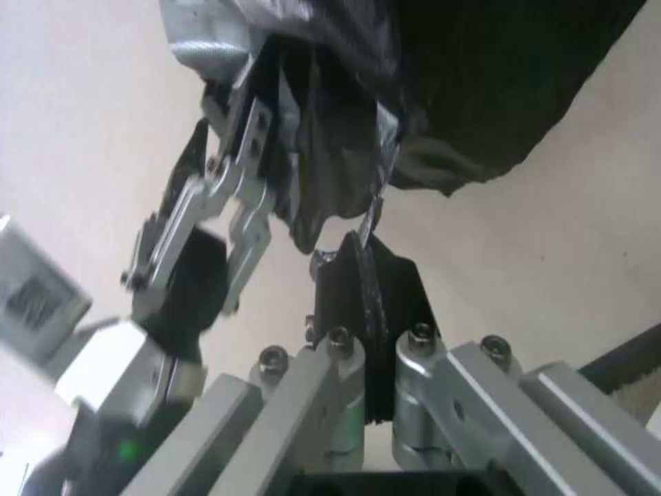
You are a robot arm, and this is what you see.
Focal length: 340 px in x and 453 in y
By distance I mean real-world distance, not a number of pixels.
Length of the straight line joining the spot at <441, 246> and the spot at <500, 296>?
They're about 4.4 in apart.
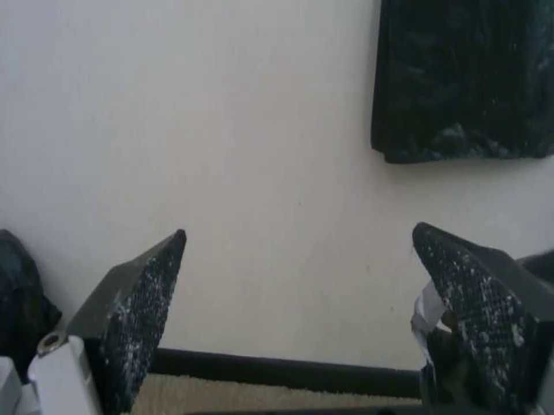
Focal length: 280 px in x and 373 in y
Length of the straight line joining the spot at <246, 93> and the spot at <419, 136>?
They're about 11.0 in apart.
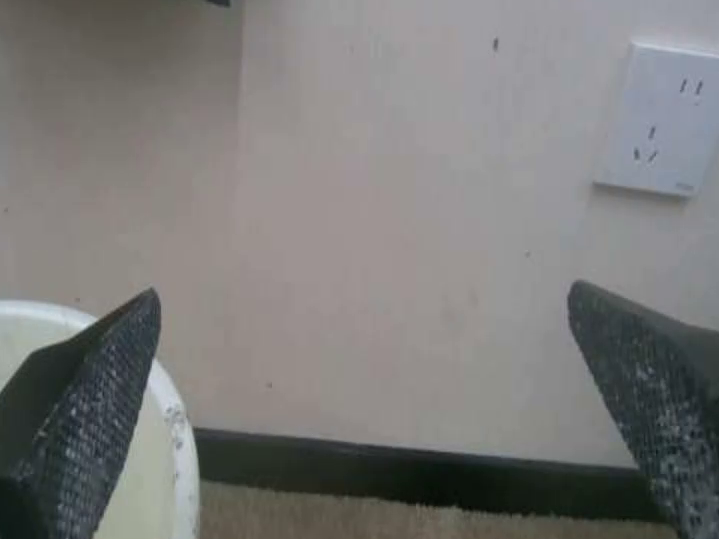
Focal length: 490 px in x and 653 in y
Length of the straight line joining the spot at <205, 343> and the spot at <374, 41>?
They're about 11.0 in apart.
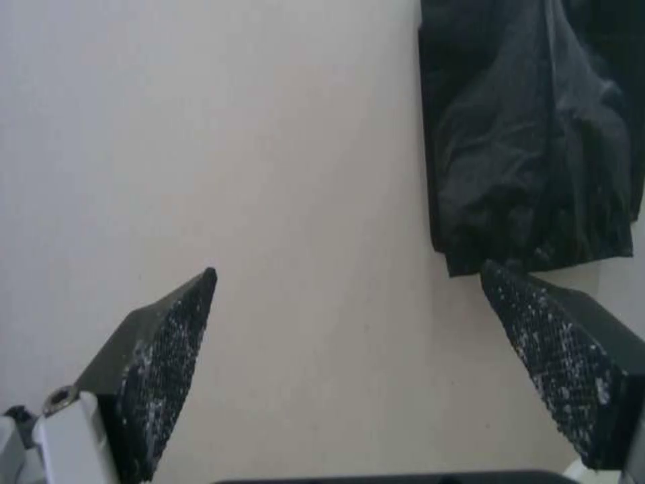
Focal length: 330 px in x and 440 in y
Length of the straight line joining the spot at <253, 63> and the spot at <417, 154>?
They're about 8.8 in apart.
